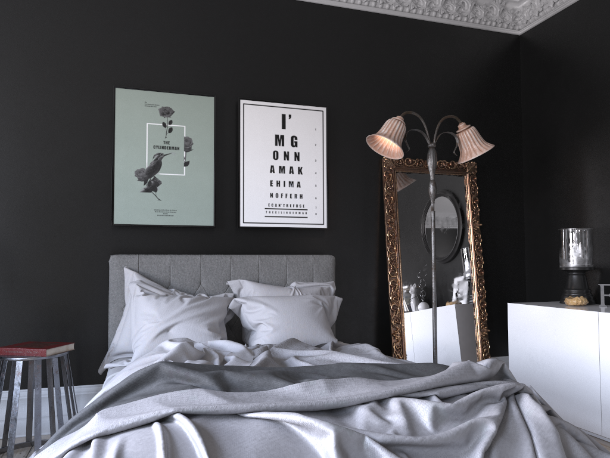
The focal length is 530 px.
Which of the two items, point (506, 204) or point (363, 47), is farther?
point (506, 204)

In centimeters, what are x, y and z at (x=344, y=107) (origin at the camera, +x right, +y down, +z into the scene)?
(35, -117, 471)

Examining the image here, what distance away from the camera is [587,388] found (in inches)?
146

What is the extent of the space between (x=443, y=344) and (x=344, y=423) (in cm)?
298

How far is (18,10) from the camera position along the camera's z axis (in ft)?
12.9

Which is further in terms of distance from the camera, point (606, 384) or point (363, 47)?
point (363, 47)

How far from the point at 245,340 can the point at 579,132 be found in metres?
3.37

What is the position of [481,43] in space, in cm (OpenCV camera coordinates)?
(174, -193, 520)

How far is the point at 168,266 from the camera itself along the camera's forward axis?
4.01m

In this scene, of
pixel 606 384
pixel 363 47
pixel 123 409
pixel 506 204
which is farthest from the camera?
pixel 506 204

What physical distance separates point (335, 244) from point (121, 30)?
2442 millimetres

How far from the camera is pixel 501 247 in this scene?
5155 millimetres

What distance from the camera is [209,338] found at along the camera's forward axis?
11.3 ft

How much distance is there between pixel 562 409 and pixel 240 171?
3067 mm

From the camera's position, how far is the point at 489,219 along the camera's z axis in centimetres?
513

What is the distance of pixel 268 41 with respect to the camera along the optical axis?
452cm

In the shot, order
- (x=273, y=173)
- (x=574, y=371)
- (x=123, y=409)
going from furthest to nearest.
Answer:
(x=273, y=173) → (x=574, y=371) → (x=123, y=409)

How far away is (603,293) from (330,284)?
6.95 feet

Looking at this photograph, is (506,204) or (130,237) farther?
(506,204)

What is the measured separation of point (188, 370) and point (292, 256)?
2266mm

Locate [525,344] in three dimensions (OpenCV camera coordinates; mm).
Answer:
(1794, 856, 4292)

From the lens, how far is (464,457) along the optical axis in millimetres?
1829

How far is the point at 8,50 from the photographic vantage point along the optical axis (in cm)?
389
